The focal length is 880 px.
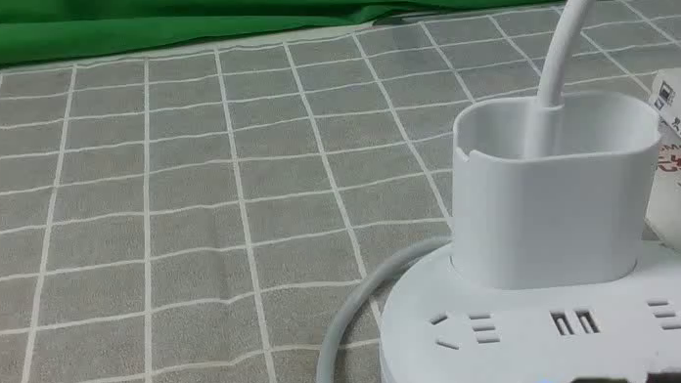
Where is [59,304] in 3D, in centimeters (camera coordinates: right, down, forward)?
(-11.9, 4.8, 36.9)

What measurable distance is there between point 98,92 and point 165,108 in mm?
53

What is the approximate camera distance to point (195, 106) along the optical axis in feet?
1.706

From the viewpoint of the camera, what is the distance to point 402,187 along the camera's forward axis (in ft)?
1.424

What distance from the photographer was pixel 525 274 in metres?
0.315

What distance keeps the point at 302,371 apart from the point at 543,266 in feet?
0.313

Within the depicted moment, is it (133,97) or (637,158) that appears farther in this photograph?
(133,97)

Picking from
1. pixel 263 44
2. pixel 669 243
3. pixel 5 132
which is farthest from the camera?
pixel 263 44

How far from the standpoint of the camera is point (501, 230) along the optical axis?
305 mm

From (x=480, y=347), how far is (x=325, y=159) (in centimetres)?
18.7

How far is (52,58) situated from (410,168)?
0.908 ft

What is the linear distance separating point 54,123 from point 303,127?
0.147 m

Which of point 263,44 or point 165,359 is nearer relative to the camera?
point 165,359

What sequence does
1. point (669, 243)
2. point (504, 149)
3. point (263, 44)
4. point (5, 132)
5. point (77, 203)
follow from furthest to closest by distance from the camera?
point (263, 44), point (5, 132), point (77, 203), point (669, 243), point (504, 149)

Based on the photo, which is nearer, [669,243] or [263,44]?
[669,243]

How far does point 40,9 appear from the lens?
0.597 metres

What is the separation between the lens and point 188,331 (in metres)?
0.349

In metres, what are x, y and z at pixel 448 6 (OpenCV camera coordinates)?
(0.074, -0.128, 0.618)

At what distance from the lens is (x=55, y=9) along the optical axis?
59.9 cm

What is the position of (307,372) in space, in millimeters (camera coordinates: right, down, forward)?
(-12, 68, 326)

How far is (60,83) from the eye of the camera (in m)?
0.555

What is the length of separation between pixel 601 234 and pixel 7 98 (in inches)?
15.18

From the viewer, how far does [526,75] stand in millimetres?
530
